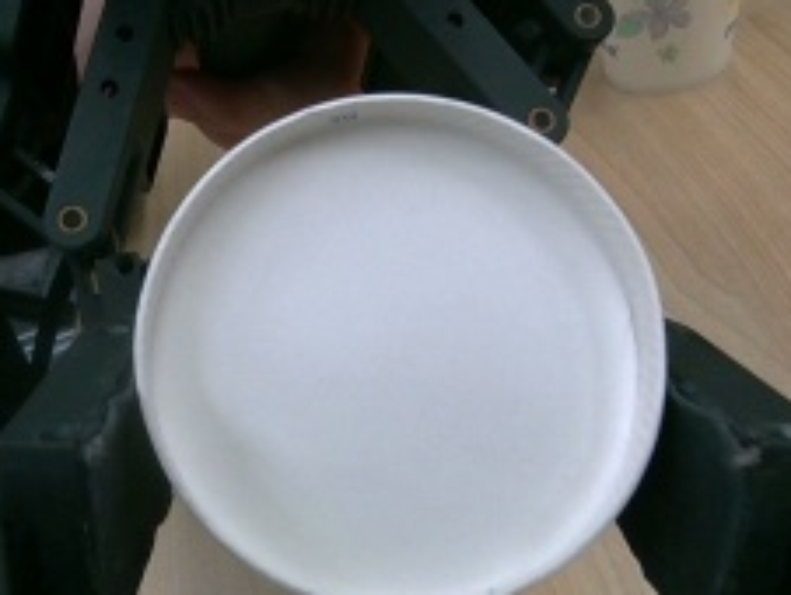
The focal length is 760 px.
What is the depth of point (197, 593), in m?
0.248
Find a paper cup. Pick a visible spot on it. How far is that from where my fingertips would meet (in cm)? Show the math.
Where the fingertips would meet: at (377, 365), depth ≈ 11.2 cm
Paper cup: at (397, 344), depth ≈ 7.7 cm
Ahead = object depth − fingertip depth = 7.7 − 11.2 = -3.5 cm
Right of the fingertips ≈ -0.1 cm
Down from the fingertips ≈ -0.4 cm
Total distance = √(ahead² + right² + down²) = √((-3.5)² + (-0.1)² + (-0.4)²) = 3.5 cm
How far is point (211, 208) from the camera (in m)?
0.078
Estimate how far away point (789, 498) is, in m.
0.066
